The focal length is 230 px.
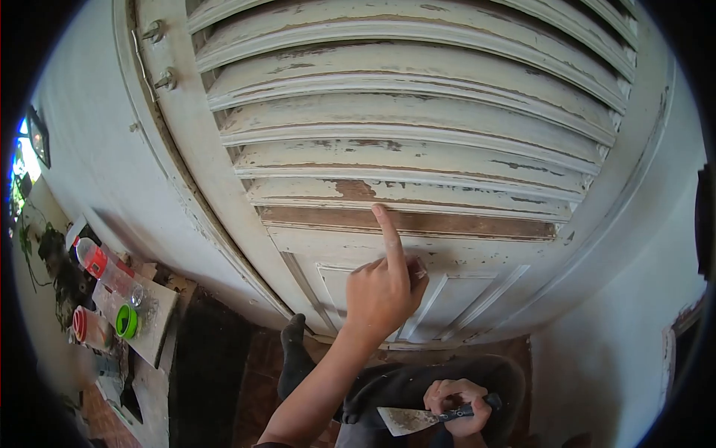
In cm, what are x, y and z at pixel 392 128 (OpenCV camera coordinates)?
(2.5, -7.9, 18.1)

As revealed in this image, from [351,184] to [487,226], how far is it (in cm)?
18.1

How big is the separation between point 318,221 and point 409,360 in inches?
35.29

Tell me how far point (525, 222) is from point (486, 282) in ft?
0.590

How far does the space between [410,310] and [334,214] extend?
152mm

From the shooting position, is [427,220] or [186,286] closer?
[427,220]

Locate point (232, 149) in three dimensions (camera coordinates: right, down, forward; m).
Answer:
(-0.146, -0.080, 0.217)

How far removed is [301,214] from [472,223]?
21.9cm

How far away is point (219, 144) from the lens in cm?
20.7

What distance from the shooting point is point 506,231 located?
266mm

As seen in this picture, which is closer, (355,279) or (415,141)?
(415,141)

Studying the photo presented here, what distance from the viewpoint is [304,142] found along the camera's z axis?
21.9cm

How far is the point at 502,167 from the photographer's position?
201 mm

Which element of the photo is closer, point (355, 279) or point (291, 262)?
point (355, 279)

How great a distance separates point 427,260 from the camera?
0.337 m

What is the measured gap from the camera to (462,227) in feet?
0.892

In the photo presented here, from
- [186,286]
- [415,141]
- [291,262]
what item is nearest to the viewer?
[415,141]

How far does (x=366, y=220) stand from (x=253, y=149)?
0.161 m

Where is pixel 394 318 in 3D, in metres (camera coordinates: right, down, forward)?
(0.037, 0.114, 0.254)

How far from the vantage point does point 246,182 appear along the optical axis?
0.835ft

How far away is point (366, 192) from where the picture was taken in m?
0.247

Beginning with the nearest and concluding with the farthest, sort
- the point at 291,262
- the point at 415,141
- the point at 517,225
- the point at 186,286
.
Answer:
the point at 415,141
the point at 517,225
the point at 291,262
the point at 186,286

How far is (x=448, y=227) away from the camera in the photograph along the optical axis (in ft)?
0.898
